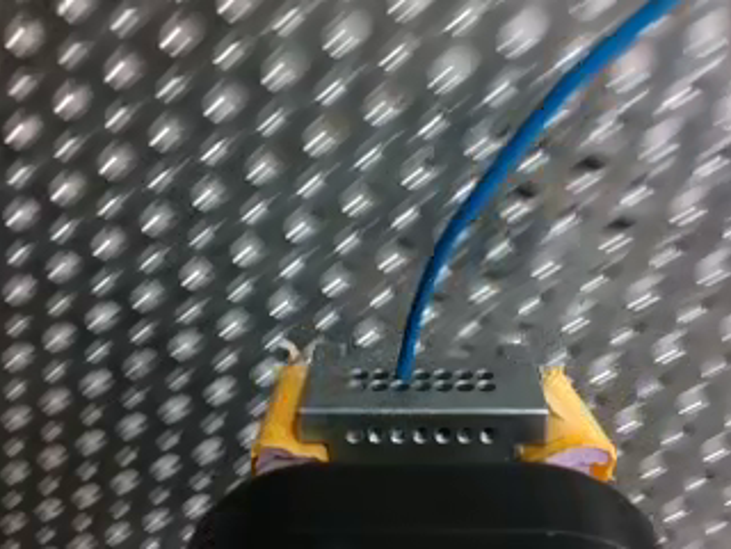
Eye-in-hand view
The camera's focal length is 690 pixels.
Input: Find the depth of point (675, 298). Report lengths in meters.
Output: About 0.191m.
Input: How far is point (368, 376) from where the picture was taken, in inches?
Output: The camera is 4.7in from point (368, 376).
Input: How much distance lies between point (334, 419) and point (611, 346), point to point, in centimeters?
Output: That's roughly 12.0cm.
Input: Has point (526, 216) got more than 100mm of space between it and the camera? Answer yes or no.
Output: Yes.
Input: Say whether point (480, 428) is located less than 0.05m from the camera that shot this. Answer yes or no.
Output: No.
